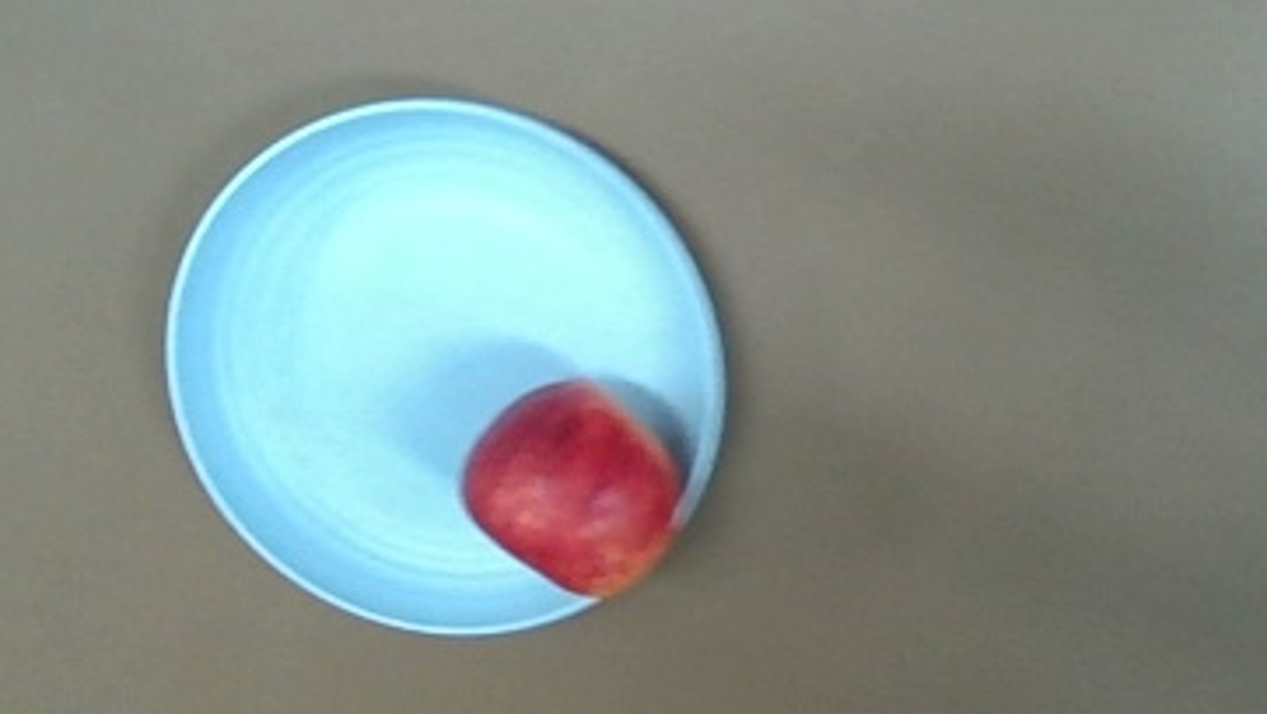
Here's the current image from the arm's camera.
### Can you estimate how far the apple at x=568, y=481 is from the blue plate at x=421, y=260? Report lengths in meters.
About 0.101 meters

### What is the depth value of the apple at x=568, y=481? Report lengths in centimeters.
About 45.4 centimeters

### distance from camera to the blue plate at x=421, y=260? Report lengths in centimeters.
About 48.7 centimeters

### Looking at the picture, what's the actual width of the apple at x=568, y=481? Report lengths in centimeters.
About 7.5 centimeters

